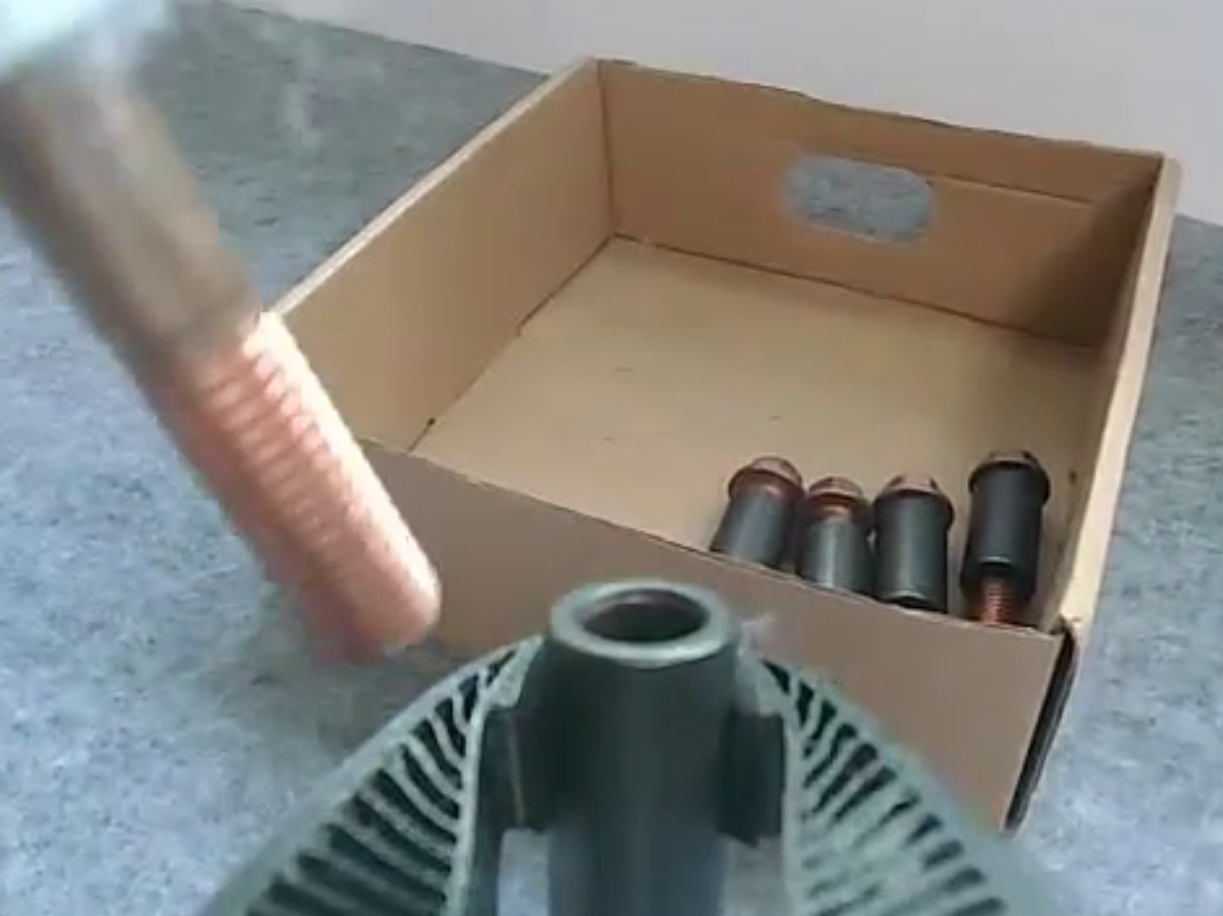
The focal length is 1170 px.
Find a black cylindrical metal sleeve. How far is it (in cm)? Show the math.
Position in the image: (641, 654)
Edge pixels: (552, 779), (719, 779)
Apparent size = 719 - 552 = 167 px
Real size ≈ 1.6 cm
Depth = focal length × real size / apparent size = 1170 × 1.6 / 167 = 11.2 cm
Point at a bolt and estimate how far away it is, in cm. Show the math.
Position in the image: (1010, 482)
Edge pixels: (969, 533), (1039, 540)
Apparent size = √((1039 - 969)² + (540 - 533)²) = 70 px
Real size ≈ 1.6 cm
Depth = focal length × real size / apparent size = 1170 × 1.6 / 70 = 26.7 cm
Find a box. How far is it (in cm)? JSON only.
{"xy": [618, 303], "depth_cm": 37.6}
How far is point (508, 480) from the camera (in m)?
0.318
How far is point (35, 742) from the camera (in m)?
0.260
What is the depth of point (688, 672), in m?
0.105
